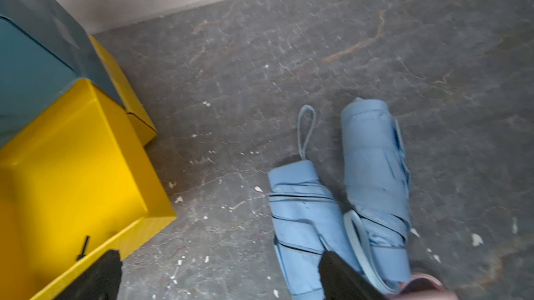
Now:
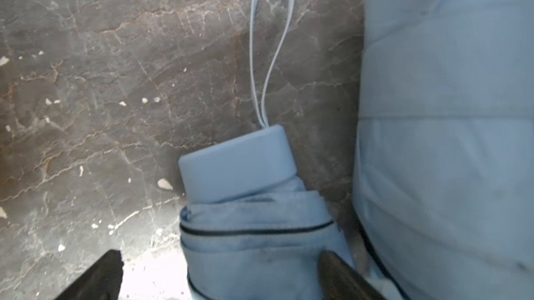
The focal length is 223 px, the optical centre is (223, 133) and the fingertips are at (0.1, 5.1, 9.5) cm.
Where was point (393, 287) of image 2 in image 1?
[356, 213]
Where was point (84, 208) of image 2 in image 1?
[219, 198]
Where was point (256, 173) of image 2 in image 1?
[301, 175]
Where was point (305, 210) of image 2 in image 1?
[322, 191]
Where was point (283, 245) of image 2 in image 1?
[312, 201]
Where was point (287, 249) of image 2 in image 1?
[314, 203]
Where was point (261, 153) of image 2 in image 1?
[302, 168]
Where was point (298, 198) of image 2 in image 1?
[318, 186]
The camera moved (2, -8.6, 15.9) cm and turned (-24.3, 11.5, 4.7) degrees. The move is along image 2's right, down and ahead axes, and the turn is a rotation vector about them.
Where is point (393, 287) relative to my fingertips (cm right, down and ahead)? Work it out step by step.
Same point in image 1: (356, 213)
Lens distortion: small
Without the rotation = (356, 213) rotated by (24.3, -11.5, -4.7) degrees = (298, 105)
Shift in y = 105 - 287 = -182 px
Pixels from centre = 105 - 133 = -28 px
Depth = (focal length * move down - pixels from centre * move ahead) / shift = (223 * (-8.6) - (-28) * 15.9) / (-182) = (-1917.8 - (-445.2)) / (-182) = -1472.6 / (-182) = 8.1 cm
Right of the camera ~ 6.2 cm
Down from the camera ~ 5.3 cm
Offset = (right, down, depth) - fingertips = (6.2, 5.3, 8.1) - (0.1, 5.1, 9.5) = (6.1, 0.2, -1.4) cm
Is that point where the fingertips would close? no
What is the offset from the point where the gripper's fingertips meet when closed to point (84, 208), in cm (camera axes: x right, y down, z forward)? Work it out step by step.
Same point in image 1: (219, 198)
Lens distortion: small
Without the rotation = (219, 198) rotated by (24.3, -11.5, -4.7) degrees = (175, 104)
Shift in y = 104 - 208 = -104 px
Pixels from centre = 104 - 133 = -29 px
Depth = (focal length * move down - pixels from centre * move ahead) / shift = (223 * (-8.6) - (-29) * 15.9) / (-104) = (-1917.8 - (-461.1)) / (-104) = -1456.7 / (-104) = 14.0 cm
Right of the camera ~ -8.7 cm
Down from the camera ~ 4.4 cm
Offset = (right, down, depth) - fingertips = (-8.7, 4.4, 14.0) - (0.1, 5.1, 9.5) = (-8.8, -0.7, 4.5) cm
Is that point where the fingertips would close? no
